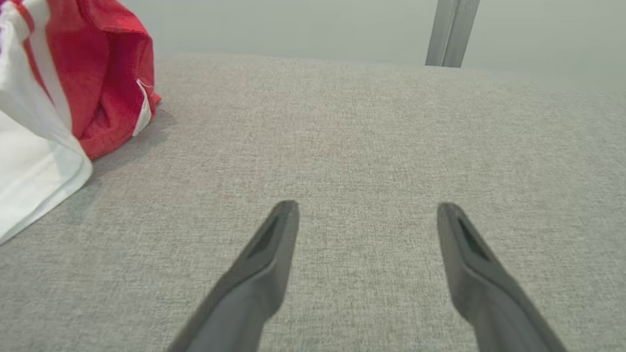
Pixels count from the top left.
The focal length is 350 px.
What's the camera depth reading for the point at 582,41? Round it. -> 25 in
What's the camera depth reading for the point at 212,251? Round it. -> 7 in
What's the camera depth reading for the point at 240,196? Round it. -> 8 in
